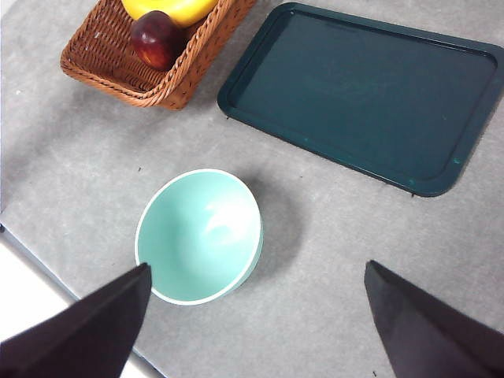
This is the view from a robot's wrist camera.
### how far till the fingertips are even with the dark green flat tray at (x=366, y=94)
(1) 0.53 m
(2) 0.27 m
2

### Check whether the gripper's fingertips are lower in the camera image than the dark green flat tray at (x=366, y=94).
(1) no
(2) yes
2

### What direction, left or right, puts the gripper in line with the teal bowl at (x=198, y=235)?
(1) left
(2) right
1

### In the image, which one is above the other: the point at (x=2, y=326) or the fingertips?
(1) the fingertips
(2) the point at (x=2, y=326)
1

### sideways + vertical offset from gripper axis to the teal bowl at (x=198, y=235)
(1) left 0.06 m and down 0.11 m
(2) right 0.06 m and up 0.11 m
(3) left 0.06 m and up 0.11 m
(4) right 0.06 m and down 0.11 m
1

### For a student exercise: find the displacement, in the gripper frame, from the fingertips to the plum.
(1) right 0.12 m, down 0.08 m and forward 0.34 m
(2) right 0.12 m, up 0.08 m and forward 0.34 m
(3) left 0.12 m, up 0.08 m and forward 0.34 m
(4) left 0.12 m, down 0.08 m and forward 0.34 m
3

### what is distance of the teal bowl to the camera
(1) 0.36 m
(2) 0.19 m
1

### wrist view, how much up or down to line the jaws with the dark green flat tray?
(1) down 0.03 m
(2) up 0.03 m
2

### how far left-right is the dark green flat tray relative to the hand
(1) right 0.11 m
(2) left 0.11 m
1

